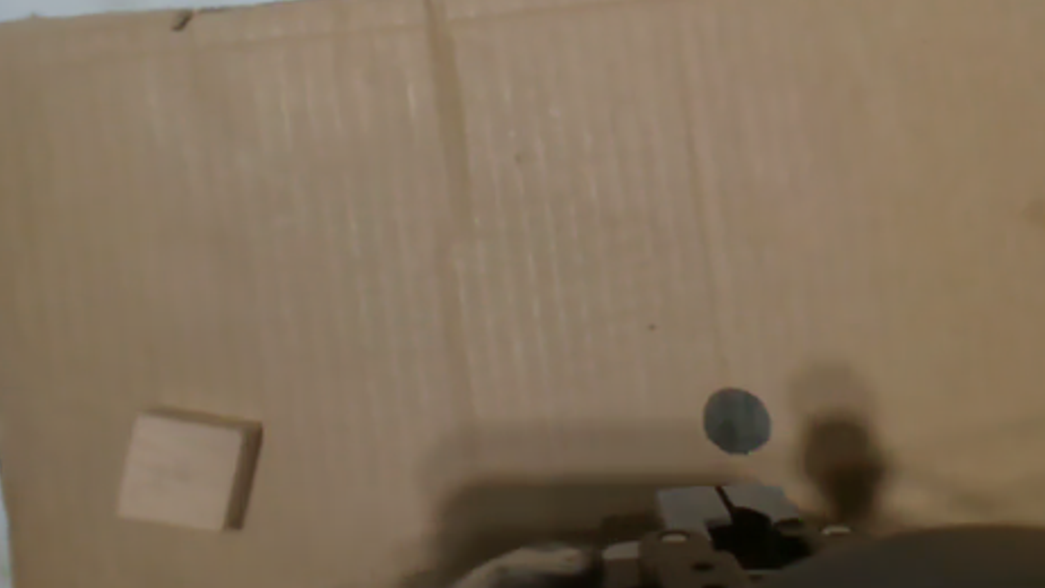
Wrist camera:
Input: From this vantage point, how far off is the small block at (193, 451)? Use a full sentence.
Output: The small block at (193, 451) has a depth from the camera of 32.1 cm.
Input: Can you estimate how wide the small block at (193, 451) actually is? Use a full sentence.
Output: Measured across, the small block at (193, 451) comes to 3.9 cm.
